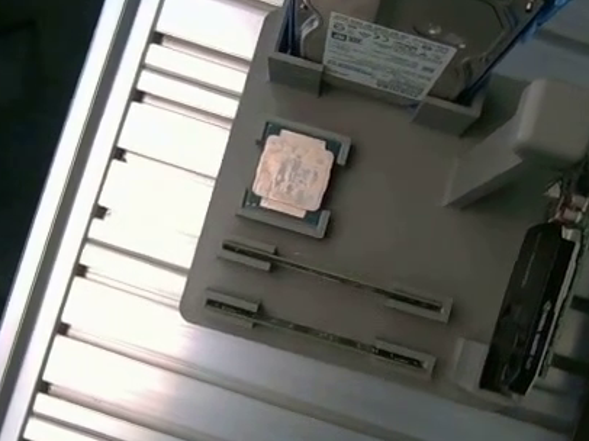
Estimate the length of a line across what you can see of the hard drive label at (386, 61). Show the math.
Real size: about 6.2 cm
Edges: (325, 43), (438, 77)
Size in the image = sqrt((438 - 325)^2 + (77 - 43)^2) = 118 px
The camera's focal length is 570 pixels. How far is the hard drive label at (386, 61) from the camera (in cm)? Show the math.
Depth = focal length * real size / size in the image = 570 * 6.2 / 118 = 29.9 cm
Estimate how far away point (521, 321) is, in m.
0.304
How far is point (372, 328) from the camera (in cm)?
36.1
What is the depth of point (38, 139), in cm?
119.2
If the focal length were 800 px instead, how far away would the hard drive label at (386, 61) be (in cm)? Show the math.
Depth = focal length * real size / size in the image = 800 * 6.2 / 118 = 42.0 cm
